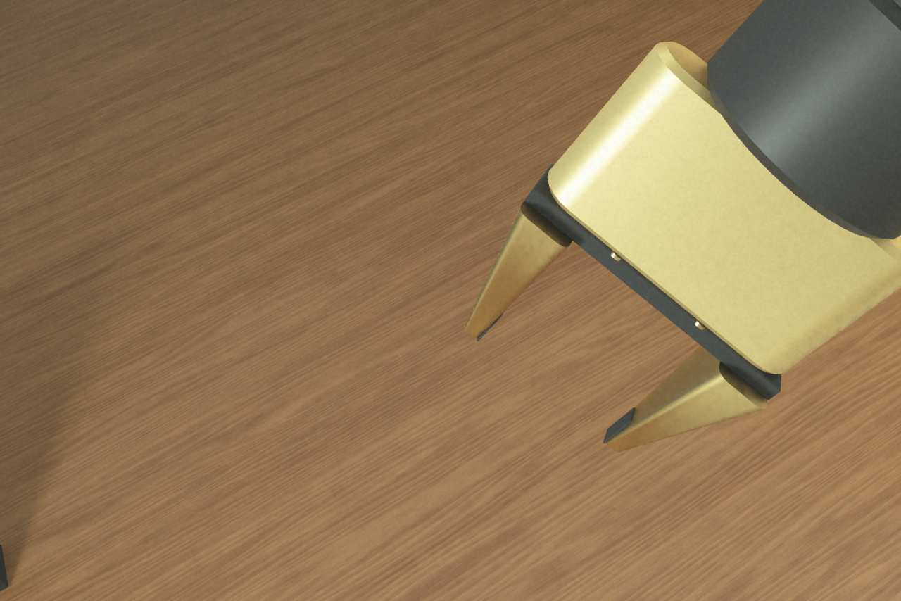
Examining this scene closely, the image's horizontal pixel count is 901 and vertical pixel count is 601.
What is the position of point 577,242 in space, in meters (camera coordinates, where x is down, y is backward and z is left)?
(-0.018, -0.258, -0.040)

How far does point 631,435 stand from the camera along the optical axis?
0.292 meters

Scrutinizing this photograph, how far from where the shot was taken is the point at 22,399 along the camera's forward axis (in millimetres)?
1669

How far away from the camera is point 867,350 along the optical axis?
4.478 feet

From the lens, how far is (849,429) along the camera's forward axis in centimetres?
126.9

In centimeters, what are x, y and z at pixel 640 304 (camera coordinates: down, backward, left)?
(0.7, -153.1, -35.1)

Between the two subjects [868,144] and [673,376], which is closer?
[868,144]

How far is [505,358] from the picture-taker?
1502 millimetres

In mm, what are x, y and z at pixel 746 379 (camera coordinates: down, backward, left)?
(25, -260, -93)

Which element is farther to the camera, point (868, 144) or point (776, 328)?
point (776, 328)

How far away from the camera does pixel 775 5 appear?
0.206m

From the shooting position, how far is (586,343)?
1.490 metres

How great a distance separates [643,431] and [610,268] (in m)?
0.065

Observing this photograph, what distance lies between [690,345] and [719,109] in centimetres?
128.2

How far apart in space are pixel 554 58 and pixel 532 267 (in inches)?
80.85

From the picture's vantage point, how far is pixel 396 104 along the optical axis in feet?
7.188

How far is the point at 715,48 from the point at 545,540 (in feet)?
4.622

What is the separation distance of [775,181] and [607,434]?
11.7 cm

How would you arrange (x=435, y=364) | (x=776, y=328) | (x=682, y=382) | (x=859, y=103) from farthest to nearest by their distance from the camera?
(x=435, y=364)
(x=682, y=382)
(x=776, y=328)
(x=859, y=103)

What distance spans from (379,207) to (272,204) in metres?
0.279

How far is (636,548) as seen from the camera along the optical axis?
3.939 feet

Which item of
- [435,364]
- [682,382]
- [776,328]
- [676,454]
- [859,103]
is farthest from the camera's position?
[435,364]
